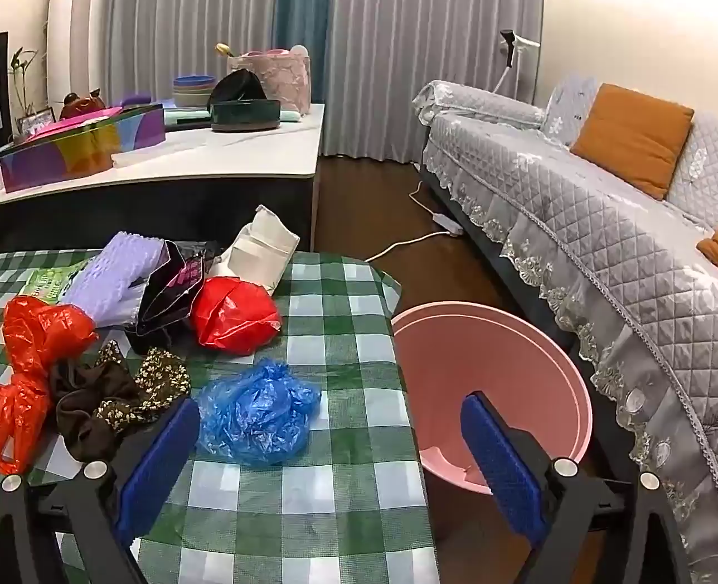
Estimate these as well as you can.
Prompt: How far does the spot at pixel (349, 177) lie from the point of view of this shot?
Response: That's 179.6 cm.

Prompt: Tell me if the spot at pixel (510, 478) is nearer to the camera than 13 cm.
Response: yes

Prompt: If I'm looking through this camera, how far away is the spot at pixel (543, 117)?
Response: I'd estimate 152.9 cm.

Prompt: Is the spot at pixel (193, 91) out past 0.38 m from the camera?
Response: yes

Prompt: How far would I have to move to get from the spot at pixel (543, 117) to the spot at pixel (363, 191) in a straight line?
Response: Just about 112.5 cm.

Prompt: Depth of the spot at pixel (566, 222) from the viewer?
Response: Somewhere near 62.5 cm.

